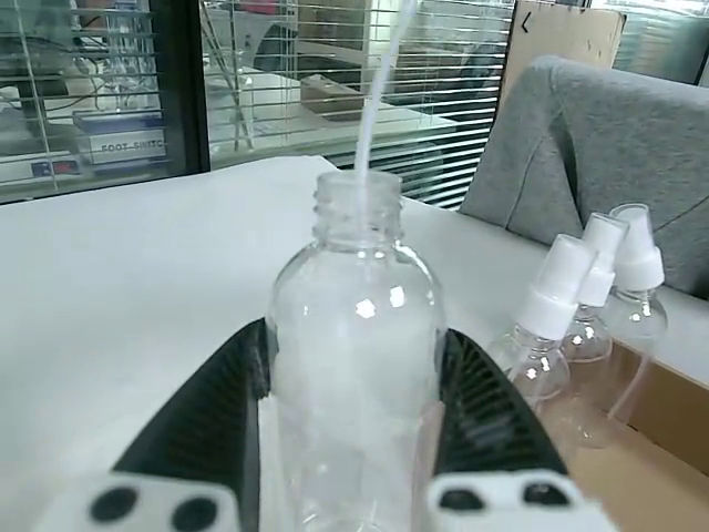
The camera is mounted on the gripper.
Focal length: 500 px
Measured in 3D, the distance from the spot at pixel [47, 49] to the spot at pixel [588, 31] is 96 centimetres.
The range from the camera to the spot at pixel [47, 49] is 56 centimetres.
Given the spot at pixel [588, 31] and the spot at pixel [516, 304], the farther one from the lens is the spot at pixel [588, 31].
The range from the camera to the spot at pixel [183, 370] is 34 centimetres.
Straight-line distance, the spot at pixel [516, 304] to the spot at pixel [561, 502]: 40 centimetres.
In terms of distance to the camera, between the spot at pixel [413, 231] and the spot at pixel [561, 502] the larger belongs to the spot at pixel [413, 231].
The spot at pixel [413, 231] and the spot at pixel [678, 368] sit about 29 centimetres from each other.
Relative to the camera, the spot at pixel [678, 368] sits at a depth of 39 centimetres.
